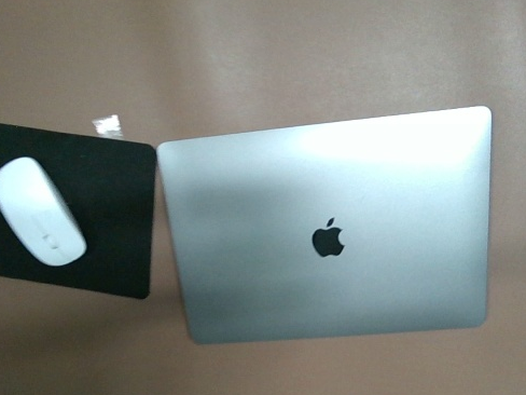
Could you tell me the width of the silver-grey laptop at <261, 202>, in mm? Around 210 millimetres.
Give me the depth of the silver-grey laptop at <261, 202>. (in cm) Around 40.2 centimetres.
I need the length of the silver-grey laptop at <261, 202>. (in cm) Around 30.3 centimetres.
